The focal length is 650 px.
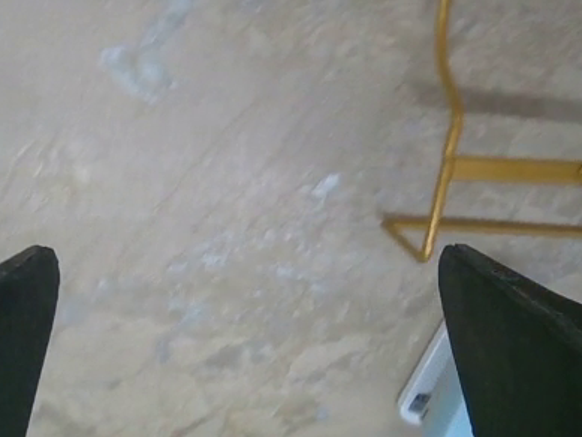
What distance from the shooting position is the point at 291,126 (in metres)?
0.318

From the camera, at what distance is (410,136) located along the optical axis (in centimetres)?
33.5

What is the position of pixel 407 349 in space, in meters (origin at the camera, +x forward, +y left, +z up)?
(0.394, -0.069, -0.077)

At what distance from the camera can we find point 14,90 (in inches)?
11.02

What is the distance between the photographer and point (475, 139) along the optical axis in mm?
344

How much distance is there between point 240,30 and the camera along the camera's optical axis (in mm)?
292

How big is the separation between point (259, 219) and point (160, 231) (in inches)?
1.99

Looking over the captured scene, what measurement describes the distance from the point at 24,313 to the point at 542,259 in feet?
1.084

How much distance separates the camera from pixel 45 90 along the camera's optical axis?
283 millimetres

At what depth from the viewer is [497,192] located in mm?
362

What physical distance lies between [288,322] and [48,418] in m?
0.143

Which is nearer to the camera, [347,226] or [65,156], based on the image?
[65,156]

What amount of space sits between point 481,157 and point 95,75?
0.642 ft

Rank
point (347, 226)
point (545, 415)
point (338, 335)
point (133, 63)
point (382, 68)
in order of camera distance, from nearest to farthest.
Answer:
point (545, 415) → point (133, 63) → point (382, 68) → point (347, 226) → point (338, 335)

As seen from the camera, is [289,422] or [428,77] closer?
[428,77]

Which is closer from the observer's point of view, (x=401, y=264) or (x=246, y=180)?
(x=246, y=180)

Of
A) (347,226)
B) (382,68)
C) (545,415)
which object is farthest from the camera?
(347,226)

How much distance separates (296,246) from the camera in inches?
13.66

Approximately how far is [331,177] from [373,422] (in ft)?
0.558

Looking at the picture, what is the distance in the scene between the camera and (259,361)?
1.225ft

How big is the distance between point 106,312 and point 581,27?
11.15 inches

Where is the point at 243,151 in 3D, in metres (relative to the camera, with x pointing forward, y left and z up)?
(0.318, 0.024, 0.033)

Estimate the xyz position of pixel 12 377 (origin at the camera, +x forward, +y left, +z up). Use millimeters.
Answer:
(119, 52, -30)
